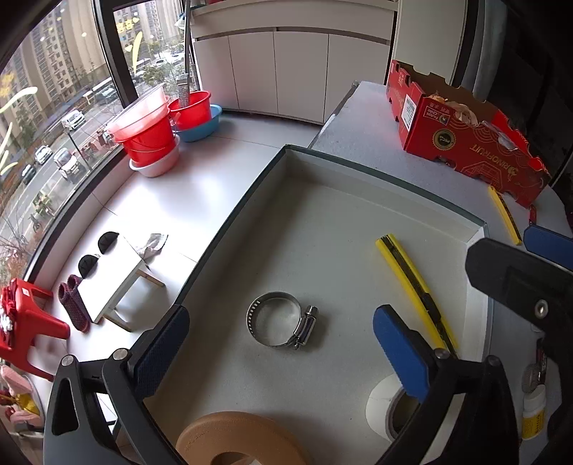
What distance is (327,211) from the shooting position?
185mm

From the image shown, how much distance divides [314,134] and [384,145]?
103.7cm

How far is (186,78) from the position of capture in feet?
2.995

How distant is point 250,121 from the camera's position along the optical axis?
126.5 centimetres

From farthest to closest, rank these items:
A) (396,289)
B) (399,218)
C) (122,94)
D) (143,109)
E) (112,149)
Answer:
(112,149) → (122,94) → (143,109) → (399,218) → (396,289)

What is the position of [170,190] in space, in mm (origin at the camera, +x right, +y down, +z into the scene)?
(-552, -265, 975)

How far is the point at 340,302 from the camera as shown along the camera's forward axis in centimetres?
14.4

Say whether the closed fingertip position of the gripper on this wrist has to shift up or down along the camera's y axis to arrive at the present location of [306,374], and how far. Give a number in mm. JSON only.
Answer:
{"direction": "down", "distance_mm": 47}

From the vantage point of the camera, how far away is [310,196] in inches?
7.63

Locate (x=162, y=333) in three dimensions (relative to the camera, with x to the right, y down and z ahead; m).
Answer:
(-0.052, 0.039, 0.081)

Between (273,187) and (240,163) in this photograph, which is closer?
(273,187)

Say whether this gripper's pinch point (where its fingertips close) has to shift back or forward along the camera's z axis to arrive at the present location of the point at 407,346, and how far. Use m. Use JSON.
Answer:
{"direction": "back", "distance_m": 0.059}

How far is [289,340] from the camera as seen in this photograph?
0.121m

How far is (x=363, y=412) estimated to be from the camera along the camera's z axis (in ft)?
0.340

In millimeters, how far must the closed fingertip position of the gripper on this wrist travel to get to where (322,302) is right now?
32

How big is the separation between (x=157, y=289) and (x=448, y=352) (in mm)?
852

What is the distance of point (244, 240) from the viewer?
0.171 metres

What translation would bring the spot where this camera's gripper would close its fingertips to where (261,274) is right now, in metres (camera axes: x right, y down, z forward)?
(-0.014, -0.013, 0.026)

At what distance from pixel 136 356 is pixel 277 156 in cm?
17.4

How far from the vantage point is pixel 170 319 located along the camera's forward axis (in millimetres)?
90

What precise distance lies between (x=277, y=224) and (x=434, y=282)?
0.142m

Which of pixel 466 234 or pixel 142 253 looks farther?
pixel 142 253

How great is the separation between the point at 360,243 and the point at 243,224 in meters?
0.093

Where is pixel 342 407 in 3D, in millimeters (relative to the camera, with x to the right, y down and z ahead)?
(39, 103, 107)

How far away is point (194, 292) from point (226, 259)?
0.036 metres

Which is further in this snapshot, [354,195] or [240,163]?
[240,163]

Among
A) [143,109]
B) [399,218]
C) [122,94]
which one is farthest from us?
[122,94]
